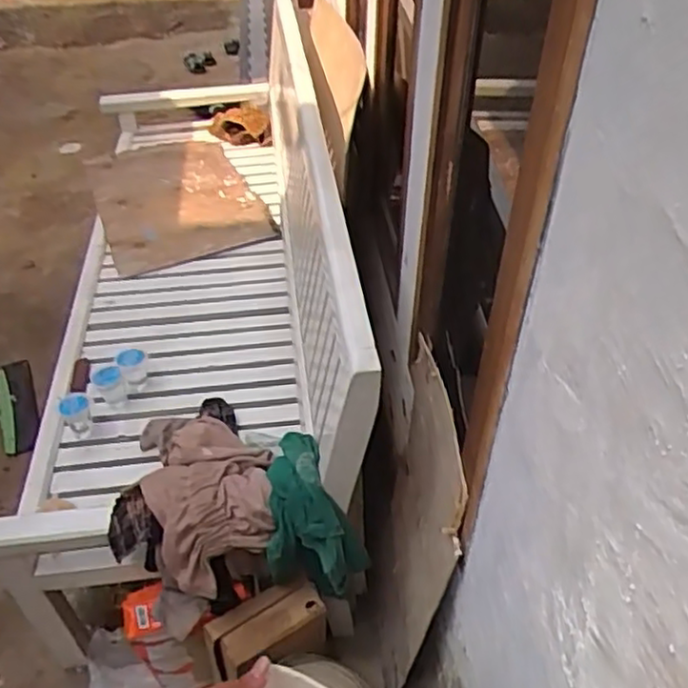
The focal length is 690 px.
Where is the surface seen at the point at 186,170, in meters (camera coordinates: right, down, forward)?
(-0.576, -0.635, 2.532)

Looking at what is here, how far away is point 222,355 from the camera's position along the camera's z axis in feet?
5.857

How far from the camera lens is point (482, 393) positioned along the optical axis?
959mm

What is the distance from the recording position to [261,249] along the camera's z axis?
7.014ft

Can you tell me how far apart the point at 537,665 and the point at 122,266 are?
5.694 feet

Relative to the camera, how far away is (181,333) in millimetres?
1931

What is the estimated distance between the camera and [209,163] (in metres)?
2.587

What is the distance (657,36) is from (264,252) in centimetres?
169.6

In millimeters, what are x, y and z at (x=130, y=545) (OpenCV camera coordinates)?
(-383, 361, 1241)

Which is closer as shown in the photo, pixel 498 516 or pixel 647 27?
pixel 647 27

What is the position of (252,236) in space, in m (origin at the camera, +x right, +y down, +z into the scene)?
(-0.288, -0.335, 2.167)

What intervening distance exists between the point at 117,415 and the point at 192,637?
1.827 feet

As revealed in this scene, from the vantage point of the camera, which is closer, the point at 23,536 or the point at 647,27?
the point at 647,27

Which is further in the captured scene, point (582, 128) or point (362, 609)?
point (362, 609)

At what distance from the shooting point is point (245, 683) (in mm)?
535

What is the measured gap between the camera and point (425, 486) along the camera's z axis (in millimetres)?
1460

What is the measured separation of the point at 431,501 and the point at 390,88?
3.646 feet

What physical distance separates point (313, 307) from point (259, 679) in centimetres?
141.1

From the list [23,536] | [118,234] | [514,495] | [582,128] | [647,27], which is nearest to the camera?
[647,27]

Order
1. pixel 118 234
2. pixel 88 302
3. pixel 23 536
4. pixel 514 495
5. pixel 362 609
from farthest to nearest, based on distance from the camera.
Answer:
pixel 118 234
pixel 88 302
pixel 362 609
pixel 23 536
pixel 514 495

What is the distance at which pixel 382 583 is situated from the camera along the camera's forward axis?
1.665 meters

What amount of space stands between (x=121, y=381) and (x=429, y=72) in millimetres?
994

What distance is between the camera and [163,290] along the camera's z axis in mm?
2027
